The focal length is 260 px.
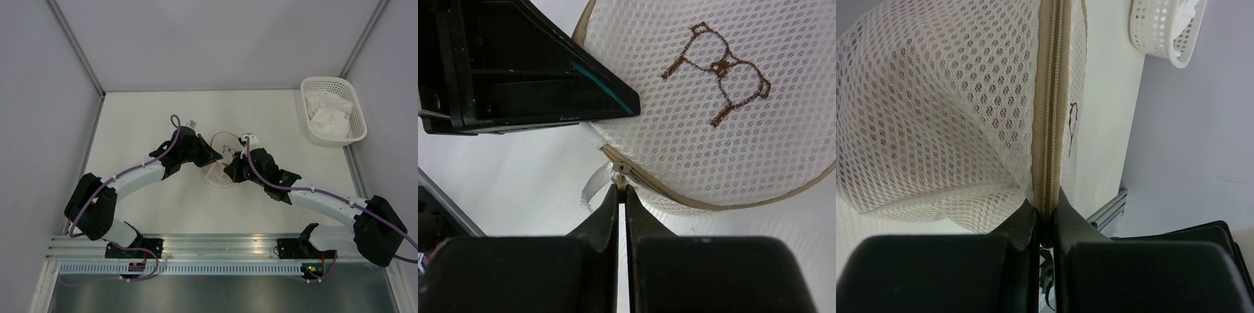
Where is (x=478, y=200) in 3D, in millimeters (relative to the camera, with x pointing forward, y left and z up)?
(386, 224, -67)

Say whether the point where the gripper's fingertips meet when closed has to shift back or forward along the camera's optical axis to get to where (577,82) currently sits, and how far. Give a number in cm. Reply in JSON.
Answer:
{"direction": "back", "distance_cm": 2.2}

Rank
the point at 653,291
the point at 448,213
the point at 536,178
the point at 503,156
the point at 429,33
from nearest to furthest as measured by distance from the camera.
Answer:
the point at 653,291, the point at 429,33, the point at 536,178, the point at 503,156, the point at 448,213

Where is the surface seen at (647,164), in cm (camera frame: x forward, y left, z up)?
(14.3, -1.2, -0.4)

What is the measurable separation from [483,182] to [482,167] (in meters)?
0.03

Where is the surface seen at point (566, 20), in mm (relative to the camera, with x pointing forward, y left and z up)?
(357, 83, 193)

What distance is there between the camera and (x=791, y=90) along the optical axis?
159 mm

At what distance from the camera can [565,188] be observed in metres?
0.32

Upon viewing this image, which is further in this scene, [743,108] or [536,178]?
[536,178]

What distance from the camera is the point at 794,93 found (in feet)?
0.52

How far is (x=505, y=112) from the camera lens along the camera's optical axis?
11.9cm

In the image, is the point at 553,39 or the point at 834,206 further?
the point at 834,206

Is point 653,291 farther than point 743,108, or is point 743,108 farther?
point 743,108

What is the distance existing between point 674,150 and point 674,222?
0.13 m

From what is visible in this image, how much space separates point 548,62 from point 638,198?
79mm

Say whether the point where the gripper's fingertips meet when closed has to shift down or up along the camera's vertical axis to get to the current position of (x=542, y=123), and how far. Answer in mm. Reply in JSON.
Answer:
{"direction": "up", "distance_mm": 37}

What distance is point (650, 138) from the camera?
14.7 centimetres

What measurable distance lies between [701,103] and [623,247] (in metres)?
0.18

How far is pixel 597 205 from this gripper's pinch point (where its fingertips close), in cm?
15.3

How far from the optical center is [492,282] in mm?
30

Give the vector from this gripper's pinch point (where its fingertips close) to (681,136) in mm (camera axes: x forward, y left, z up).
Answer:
(4, -35, 33)

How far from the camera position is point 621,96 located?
0.436 feet

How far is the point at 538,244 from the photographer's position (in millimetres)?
34

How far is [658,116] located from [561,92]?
58mm

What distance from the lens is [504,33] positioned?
0.388 feet

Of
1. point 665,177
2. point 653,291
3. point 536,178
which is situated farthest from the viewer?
point 536,178

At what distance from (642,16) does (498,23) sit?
0.284 ft
